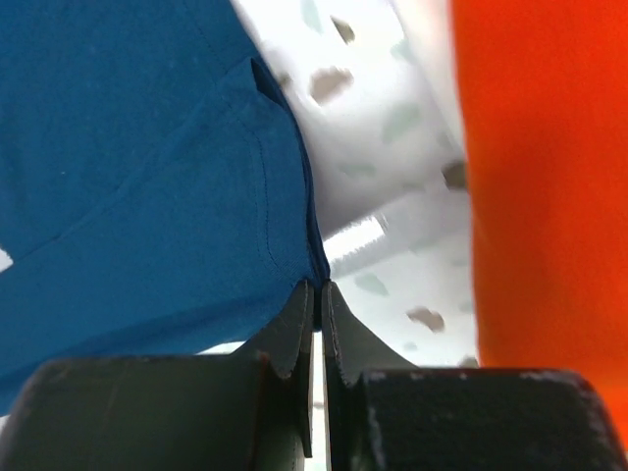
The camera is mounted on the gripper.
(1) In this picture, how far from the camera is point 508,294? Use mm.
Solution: approximately 114 millimeters
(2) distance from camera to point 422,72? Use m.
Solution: approximately 0.156 meters
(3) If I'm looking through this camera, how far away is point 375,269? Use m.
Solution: approximately 0.202 meters
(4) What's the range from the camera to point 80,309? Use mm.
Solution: approximately 284 millimeters
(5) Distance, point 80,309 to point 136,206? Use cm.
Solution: approximately 11.1 centimeters
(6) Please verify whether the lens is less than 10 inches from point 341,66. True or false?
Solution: true
